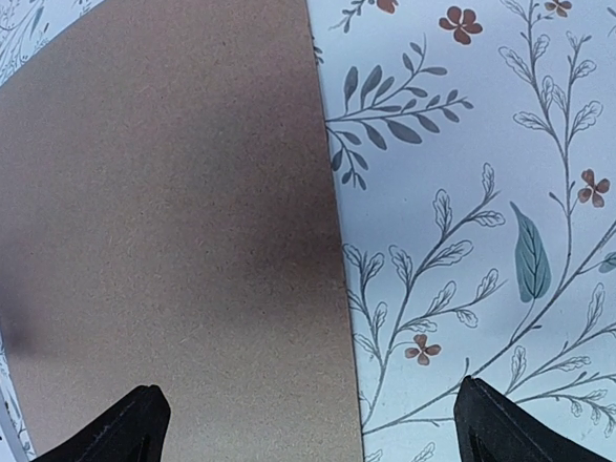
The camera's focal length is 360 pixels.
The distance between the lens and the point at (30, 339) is 20cm.
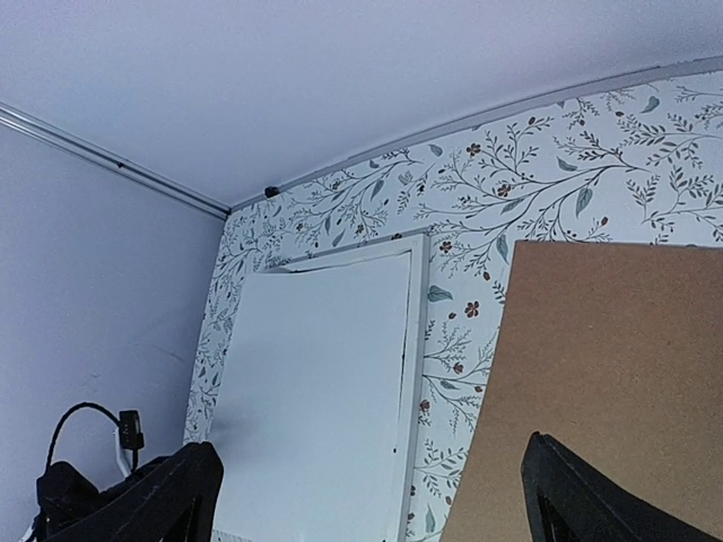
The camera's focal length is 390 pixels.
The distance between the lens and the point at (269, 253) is 67cm.
